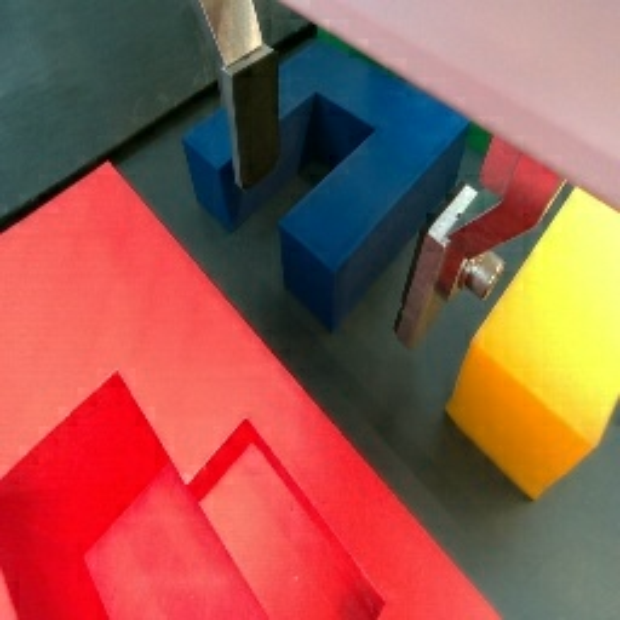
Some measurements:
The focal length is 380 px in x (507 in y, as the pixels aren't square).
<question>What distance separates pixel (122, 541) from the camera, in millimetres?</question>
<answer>Roughly 120 millimetres.</answer>
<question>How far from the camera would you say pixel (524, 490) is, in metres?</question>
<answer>Roughly 0.129 metres.</answer>
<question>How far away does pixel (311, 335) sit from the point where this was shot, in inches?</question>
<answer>Depth: 6.4 inches.</answer>
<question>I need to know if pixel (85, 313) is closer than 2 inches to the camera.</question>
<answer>No</answer>
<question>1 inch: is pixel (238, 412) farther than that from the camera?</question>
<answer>Yes</answer>
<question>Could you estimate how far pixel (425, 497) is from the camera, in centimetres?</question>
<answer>Looks like 13.1 centimetres.</answer>
